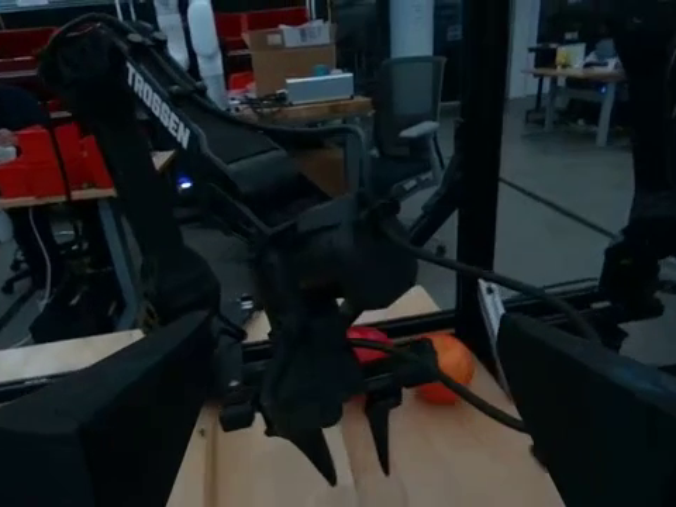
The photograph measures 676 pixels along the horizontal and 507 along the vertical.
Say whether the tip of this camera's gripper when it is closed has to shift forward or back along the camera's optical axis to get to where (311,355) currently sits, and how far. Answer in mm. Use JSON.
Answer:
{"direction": "forward", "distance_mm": 212}

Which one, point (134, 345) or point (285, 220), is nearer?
point (134, 345)

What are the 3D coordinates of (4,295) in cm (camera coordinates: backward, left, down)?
(-271.5, 205.8, 25.6)

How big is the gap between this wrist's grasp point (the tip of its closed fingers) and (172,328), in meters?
0.044

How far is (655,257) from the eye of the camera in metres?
0.608

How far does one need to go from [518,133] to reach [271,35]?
393.3cm

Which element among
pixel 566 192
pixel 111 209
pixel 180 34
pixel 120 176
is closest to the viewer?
pixel 120 176

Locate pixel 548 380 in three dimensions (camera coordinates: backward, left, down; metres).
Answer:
(-0.089, -0.041, 0.025)

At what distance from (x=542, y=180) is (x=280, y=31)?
2.679 metres

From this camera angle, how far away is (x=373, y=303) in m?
0.294

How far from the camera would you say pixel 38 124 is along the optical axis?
1.876 metres

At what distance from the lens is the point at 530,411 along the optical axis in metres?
0.095

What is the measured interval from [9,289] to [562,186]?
13.308 ft

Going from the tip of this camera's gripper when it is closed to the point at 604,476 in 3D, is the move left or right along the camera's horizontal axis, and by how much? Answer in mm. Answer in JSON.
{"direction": "right", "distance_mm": 37}

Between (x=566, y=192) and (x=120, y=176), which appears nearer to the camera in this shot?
(x=120, y=176)

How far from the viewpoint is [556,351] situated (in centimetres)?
8.6

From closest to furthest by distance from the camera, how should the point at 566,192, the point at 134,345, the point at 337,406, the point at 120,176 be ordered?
1. the point at 134,345
2. the point at 337,406
3. the point at 120,176
4. the point at 566,192

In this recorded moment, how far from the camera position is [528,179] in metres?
3.950

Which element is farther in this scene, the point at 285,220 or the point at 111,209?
the point at 111,209

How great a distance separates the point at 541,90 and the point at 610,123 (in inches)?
43.86

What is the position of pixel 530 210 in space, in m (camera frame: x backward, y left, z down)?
(-3.311, -1.373, -0.307)

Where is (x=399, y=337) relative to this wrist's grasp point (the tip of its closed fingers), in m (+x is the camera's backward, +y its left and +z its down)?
(-0.533, -0.079, 0.098)

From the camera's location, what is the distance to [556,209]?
10.600ft

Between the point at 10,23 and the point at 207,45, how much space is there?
3.170 m

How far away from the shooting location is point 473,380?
1.816 ft

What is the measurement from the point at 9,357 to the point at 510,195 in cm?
357.6

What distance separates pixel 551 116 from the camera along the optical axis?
5.030 meters
